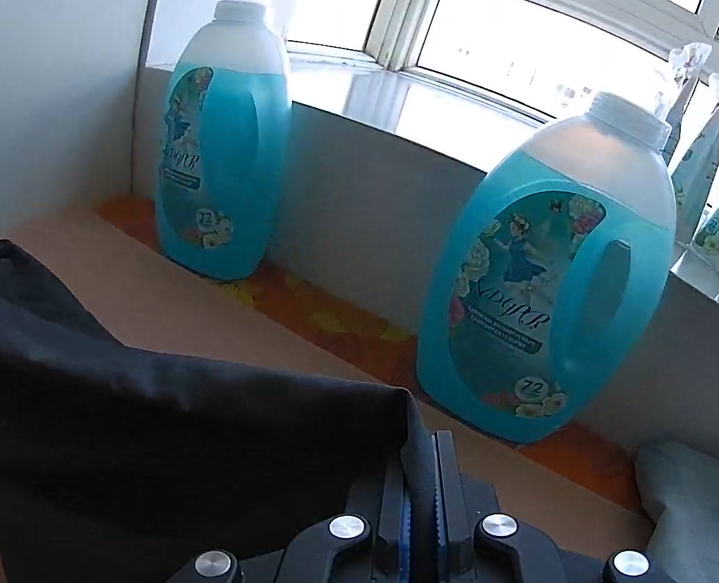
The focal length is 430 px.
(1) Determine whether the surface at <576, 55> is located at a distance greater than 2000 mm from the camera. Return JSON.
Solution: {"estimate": false}
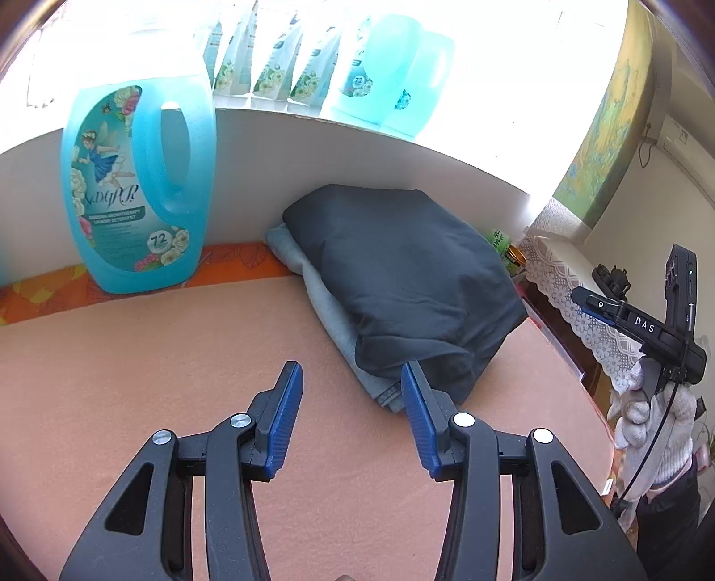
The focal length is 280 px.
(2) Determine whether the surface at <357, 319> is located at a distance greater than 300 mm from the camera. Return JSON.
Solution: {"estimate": false}
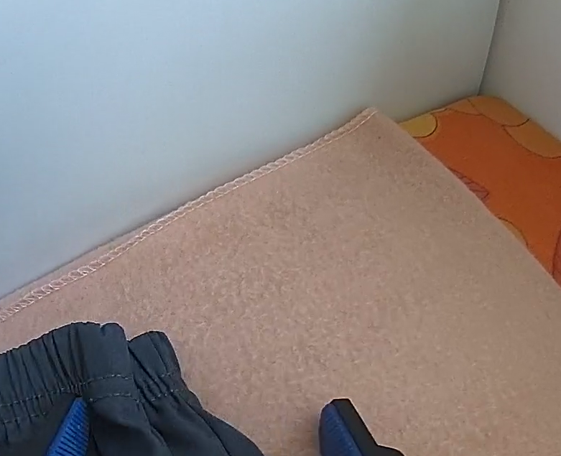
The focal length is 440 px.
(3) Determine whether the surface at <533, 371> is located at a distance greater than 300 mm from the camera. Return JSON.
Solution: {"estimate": false}
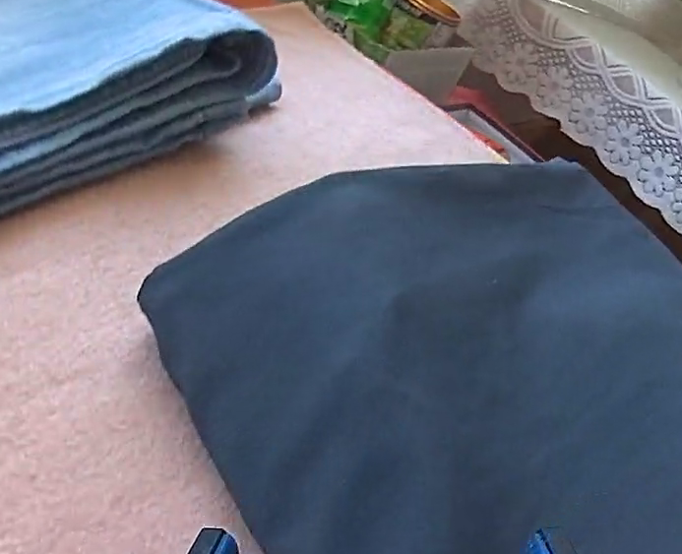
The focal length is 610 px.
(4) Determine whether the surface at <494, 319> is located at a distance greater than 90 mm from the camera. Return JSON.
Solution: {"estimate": true}
